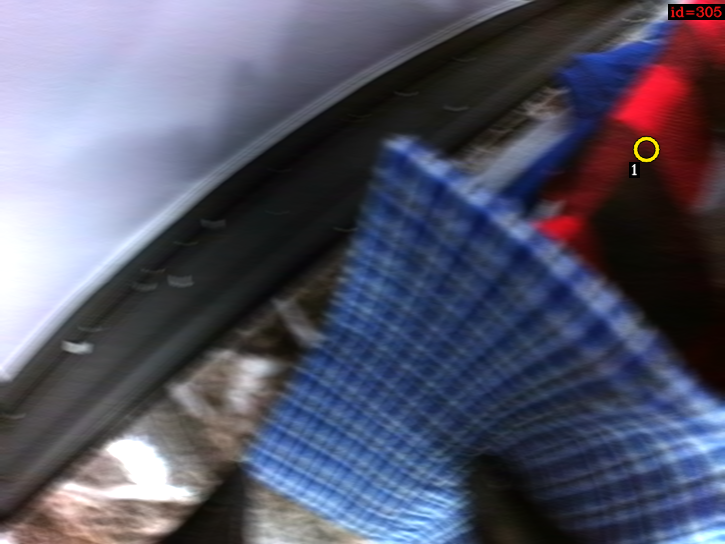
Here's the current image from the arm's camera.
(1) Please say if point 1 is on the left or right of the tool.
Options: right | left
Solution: right
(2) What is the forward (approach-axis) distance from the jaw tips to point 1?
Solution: 11 millimetres.
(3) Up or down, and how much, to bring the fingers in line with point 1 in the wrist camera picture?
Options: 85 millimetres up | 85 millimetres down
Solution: 85 millimetres up
